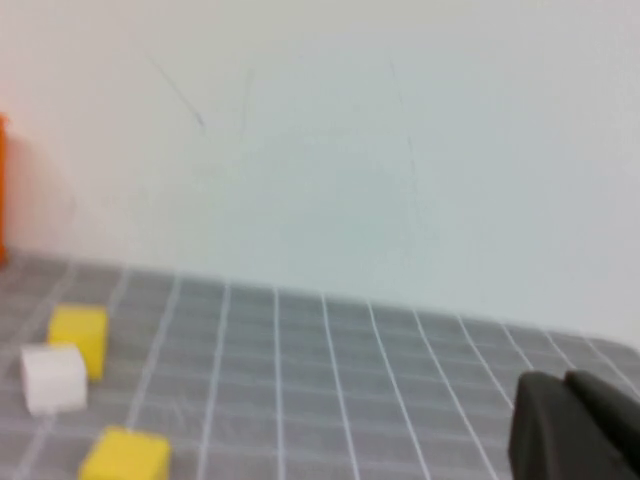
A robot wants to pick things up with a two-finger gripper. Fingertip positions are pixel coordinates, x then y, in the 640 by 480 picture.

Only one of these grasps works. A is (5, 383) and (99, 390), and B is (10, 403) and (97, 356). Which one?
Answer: A

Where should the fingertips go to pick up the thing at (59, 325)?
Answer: [[11, 364], [112, 376]]

